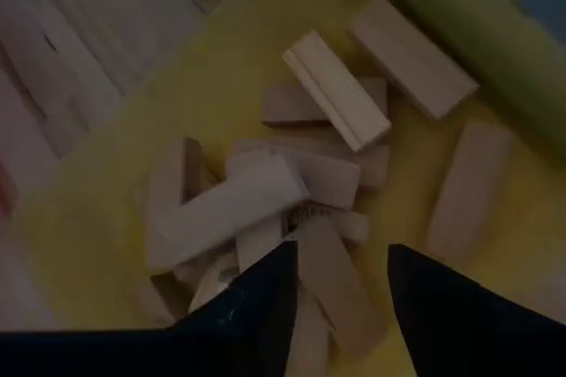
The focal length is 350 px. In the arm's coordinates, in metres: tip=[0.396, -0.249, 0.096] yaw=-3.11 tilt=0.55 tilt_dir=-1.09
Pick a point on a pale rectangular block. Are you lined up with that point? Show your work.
Pale rectangular block: at (468, 189)
Going straight down, the gripper lands at: (375, 248)
Gap right in the picture ≈ 0.050 m
Gap up in the picture ≈ 0.030 m
Picture right, in the arm's axes = (cos(yaw), sin(yaw)) = (cos(-3.11), sin(-3.11)) = (-1.000, -0.032)
Picture up, in the arm's axes = (-sin(yaw), cos(yaw)) = (0.032, -1.000)
Move = gap right * picture right + gap up * picture up = 0.050 * (-1.000, -0.032) + 0.030 * (0.032, -1.000) = (-0.049, -0.032) m
New position = tip + move = (0.396, -0.249) + (-0.049, -0.032) = (0.347, -0.281) m
Length of the move = sqrt((-0.049)^2 + (-0.032)^2) = 0.059 m
Lined up (within 0.02 m)? 0.059 >= 0.02, so no
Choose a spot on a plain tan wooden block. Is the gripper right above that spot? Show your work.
Plain tan wooden block: at (429, 75)
Going straight down, the gripper lands at: (375, 248)
Gap right in the picture ≈ 0.032 m
Gap up in the picture ≈ 0.088 m
Picture right, in the arm's axes = (cos(yaw), sin(yaw)) = (cos(-3.11), sin(-3.11)) = (-1.000, -0.032)
Picture up, in the arm's axes = (-sin(yaw), cos(yaw)) = (0.032, -1.000)
Move = gap right * picture right + gap up * picture up = 0.032 * (-1.000, -0.032) + 0.088 * (0.032, -1.000) = (-0.029, -0.089) m
New position = tip + move = (0.396, -0.249) + (-0.029, -0.089) = (0.367, -0.338) m
Length of the move = sqrt((-0.029)^2 + (-0.089)^2) = 0.094 m
Lined up (within 0.02 m)? 0.094 >= 0.02, so no
